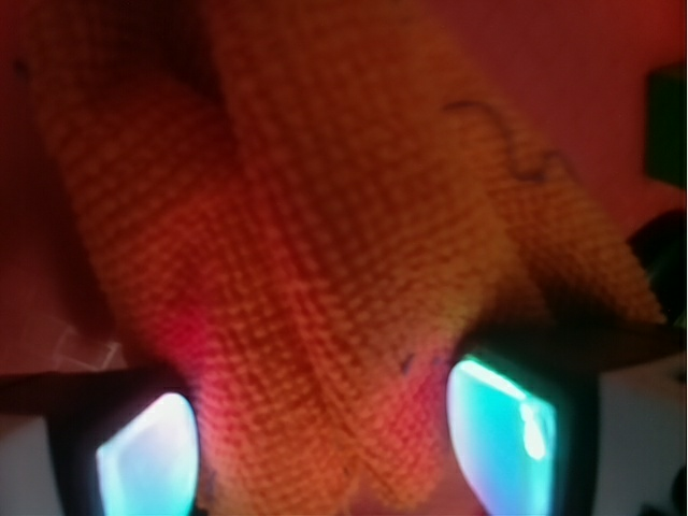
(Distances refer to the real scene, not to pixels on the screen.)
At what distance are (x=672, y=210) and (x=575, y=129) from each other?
64 millimetres

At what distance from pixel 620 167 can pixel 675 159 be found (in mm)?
14

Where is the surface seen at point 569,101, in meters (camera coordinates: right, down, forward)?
(0.057, -0.038, 0.078)

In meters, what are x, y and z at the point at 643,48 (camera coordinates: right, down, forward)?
(0.079, -0.054, 0.077)

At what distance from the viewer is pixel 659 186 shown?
0.10 meters

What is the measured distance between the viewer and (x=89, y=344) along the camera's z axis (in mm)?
72

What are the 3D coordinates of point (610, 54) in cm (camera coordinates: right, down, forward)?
(6.7, -4.9, 7.5)

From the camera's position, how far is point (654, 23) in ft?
0.24

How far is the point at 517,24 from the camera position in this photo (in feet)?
0.22

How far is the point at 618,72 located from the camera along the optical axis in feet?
0.26

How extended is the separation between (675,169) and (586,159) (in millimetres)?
28

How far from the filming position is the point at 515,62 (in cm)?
7.0

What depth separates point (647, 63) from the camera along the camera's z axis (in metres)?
0.08

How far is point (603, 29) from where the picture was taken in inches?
2.82

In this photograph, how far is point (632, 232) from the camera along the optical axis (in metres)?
0.11
